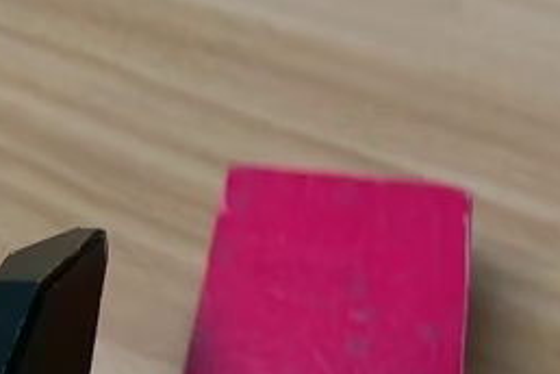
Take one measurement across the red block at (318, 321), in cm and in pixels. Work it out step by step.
Physical span ≈ 4.2 cm
Endpoints: (199, 306), (466, 341)
Span in the image = √((466 − 199)² + (341 − 306)²) = 269 px
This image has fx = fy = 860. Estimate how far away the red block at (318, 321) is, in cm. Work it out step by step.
Distance from the camera = focal length × physical span / span in the image = 860 × 4.2 / 269 = 13.4 cm
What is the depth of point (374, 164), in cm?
18.5
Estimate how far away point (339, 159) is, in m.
0.19
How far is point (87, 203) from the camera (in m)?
0.19
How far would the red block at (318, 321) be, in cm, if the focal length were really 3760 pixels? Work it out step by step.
Distance from the camera = focal length × physical span / span in the image = 3760 × 4.2 / 269 = 58.7 cm
